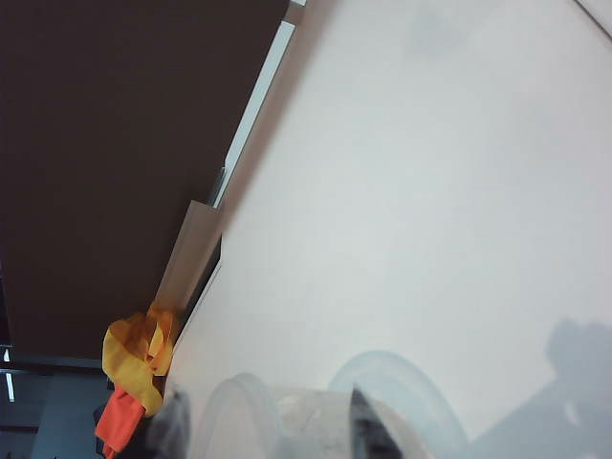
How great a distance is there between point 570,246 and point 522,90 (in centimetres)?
7.1

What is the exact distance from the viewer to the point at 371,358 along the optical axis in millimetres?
236

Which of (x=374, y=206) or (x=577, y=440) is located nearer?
(x=577, y=440)

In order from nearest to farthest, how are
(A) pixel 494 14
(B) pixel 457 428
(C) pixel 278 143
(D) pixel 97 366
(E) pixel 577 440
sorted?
1. (E) pixel 577 440
2. (B) pixel 457 428
3. (A) pixel 494 14
4. (C) pixel 278 143
5. (D) pixel 97 366

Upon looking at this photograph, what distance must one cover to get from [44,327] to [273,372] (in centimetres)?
88.9

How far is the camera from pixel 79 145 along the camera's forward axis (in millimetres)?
613

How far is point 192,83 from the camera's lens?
0.553 metres

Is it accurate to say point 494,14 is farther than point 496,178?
Yes

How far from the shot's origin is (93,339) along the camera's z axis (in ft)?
3.564

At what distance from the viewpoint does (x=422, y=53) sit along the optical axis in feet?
0.833

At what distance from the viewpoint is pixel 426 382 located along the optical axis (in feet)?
0.635

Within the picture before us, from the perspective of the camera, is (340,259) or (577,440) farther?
(340,259)

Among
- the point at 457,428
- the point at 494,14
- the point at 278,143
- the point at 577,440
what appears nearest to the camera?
the point at 577,440

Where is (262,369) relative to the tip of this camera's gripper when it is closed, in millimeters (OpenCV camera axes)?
(-35, 90, 296)

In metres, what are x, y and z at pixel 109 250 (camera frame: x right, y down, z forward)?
(-0.373, 0.040, 0.807)

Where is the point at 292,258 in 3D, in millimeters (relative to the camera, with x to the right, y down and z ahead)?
(-17, 27, 379)

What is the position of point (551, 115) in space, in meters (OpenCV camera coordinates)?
(0.089, -0.042, 0.163)

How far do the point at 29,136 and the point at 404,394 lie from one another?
24.02 inches

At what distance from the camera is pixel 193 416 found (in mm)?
599

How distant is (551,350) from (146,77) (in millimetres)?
537

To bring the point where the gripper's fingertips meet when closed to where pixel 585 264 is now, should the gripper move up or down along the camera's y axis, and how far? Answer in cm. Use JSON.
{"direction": "up", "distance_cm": 2.6}

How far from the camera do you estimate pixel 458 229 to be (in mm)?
195

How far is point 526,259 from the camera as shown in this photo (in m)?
0.160

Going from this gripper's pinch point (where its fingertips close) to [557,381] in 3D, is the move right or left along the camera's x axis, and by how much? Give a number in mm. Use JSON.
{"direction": "right", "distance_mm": 87}

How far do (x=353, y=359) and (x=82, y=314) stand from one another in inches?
36.00

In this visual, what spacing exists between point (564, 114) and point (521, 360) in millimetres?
89

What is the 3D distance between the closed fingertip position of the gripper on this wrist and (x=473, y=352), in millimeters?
107
